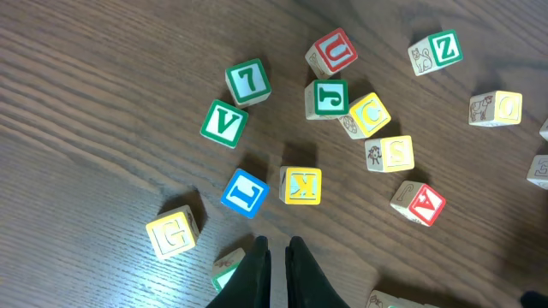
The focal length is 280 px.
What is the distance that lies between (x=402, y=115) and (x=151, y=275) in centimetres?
27.7

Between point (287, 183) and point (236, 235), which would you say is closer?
point (287, 183)

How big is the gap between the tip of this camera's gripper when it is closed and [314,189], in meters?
0.14

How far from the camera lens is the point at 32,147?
0.736ft

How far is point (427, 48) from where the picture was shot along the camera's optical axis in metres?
0.25

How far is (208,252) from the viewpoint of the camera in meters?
0.25

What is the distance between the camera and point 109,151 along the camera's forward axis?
234mm

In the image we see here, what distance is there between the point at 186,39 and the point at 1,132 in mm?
165

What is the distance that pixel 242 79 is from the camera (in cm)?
22.2

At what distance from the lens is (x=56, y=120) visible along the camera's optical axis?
0.745 feet

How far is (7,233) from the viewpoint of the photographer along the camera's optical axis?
0.725 ft

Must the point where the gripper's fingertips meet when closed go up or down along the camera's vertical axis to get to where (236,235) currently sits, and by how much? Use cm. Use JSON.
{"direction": "down", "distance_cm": 4.0}

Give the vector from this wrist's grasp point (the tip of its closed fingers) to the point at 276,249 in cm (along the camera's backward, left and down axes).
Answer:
(-16.1, -0.1, 5.4)

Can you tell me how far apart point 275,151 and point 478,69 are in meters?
0.23

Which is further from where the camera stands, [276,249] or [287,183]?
[276,249]

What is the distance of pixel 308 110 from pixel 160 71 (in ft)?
0.44

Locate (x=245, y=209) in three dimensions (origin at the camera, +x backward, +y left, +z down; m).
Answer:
(-0.222, 0.025, 0.044)

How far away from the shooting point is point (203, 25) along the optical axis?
247 mm

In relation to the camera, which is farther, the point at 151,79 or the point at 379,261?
the point at 379,261

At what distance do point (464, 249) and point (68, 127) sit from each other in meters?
0.39

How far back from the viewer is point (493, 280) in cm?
29.4

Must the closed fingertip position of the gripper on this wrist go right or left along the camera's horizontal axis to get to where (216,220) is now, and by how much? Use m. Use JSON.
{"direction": "left", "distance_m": 0.052}

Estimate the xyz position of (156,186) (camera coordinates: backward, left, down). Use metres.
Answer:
(-0.239, 0.103, 0.027)

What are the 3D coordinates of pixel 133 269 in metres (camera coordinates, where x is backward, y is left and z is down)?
(-0.236, 0.122, 0.099)

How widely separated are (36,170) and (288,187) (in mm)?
207
